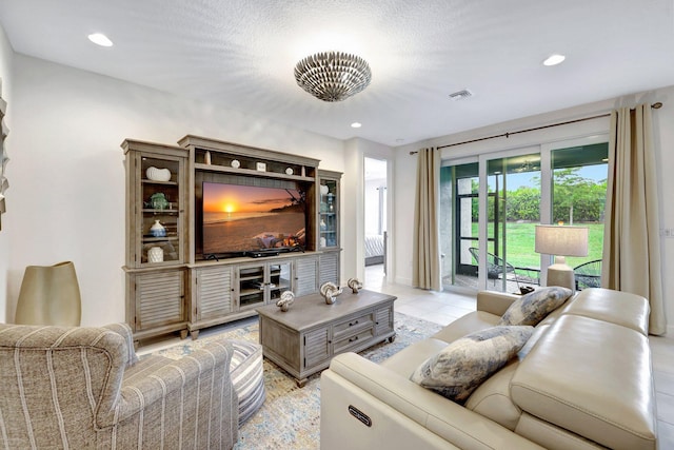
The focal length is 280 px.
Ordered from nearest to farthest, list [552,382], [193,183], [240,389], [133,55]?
[552,382] < [240,389] < [133,55] < [193,183]

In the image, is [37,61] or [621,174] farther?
[621,174]

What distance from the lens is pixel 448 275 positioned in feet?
16.6

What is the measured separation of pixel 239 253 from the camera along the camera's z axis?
139 inches

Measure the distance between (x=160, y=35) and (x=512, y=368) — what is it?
10.1 ft

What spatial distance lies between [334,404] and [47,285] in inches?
106

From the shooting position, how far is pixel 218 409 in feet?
4.62

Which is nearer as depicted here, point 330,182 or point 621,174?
point 621,174

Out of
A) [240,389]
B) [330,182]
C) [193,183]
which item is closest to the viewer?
[240,389]

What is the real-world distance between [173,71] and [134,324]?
247 cm

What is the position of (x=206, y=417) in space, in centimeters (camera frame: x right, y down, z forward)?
(-63, 93, 134)

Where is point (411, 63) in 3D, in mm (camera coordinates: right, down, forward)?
(686, -1488, 2564)

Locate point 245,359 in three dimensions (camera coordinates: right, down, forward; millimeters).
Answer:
(-598, 886, 1824)

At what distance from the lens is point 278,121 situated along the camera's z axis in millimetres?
4105

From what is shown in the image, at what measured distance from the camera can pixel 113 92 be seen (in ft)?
9.35

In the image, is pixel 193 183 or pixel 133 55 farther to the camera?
pixel 193 183

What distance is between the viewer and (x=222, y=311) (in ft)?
10.3

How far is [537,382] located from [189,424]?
4.60 feet

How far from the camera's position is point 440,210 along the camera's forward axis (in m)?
4.91

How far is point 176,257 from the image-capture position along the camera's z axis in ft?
9.71

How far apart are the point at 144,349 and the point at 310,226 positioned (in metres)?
2.48

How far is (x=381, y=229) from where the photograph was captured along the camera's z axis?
9773mm

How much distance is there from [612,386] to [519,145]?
415 centimetres
